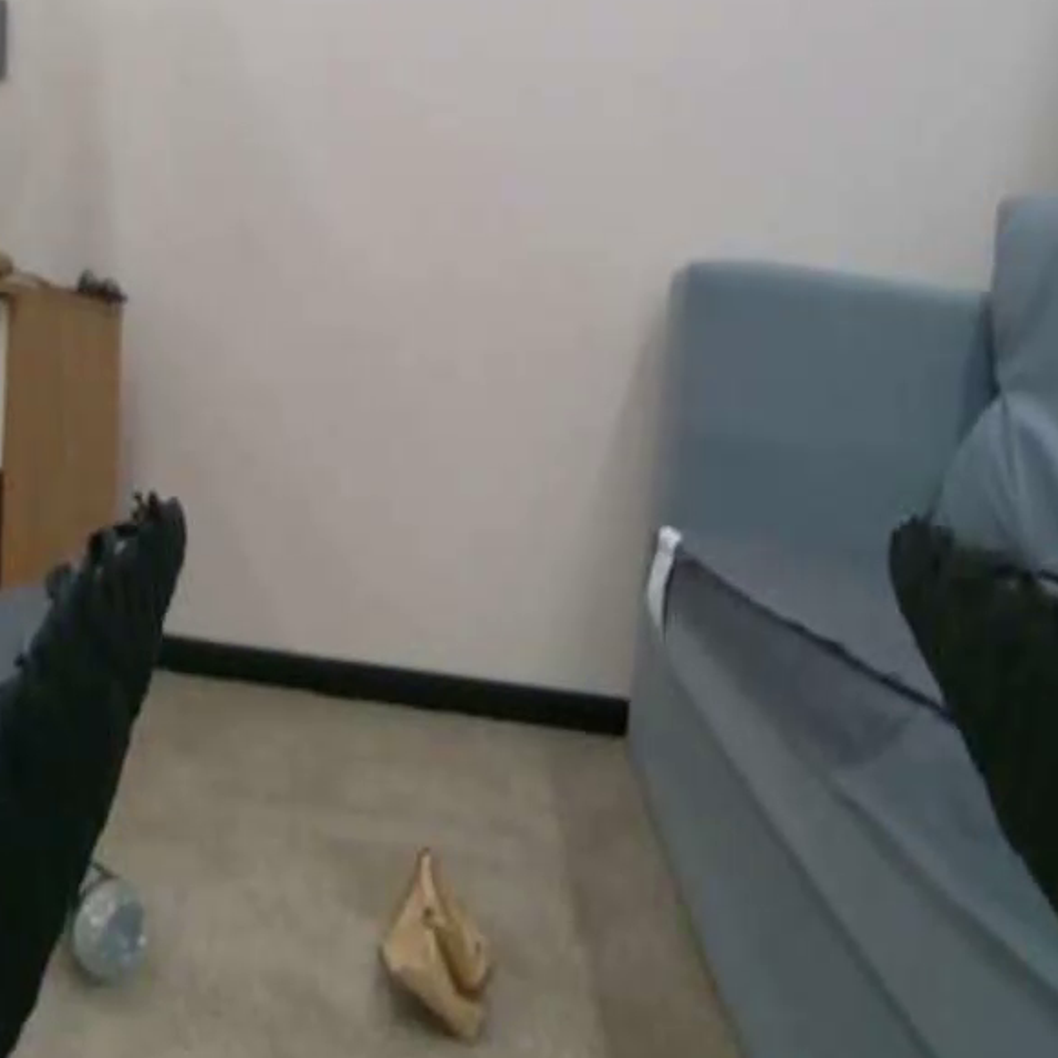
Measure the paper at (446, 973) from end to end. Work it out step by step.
Actual size ≈ 13.1 cm
Edges: (400, 901), (481, 1027)
Apparent size = √((481 - 400)² + (1027 - 901)²) = 150 px
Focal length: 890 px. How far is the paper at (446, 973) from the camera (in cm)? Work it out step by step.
Distance from the camera = focal length · actual size / apparent size = 890 · 13.1 / 150 = 77.7 cm
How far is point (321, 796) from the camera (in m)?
1.134
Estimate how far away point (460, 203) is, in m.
1.378
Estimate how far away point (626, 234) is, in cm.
138.2
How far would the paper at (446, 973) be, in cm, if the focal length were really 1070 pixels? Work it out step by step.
Distance from the camera = focal length · actual size / apparent size = 1070 · 13.1 / 150 = 93.4 cm
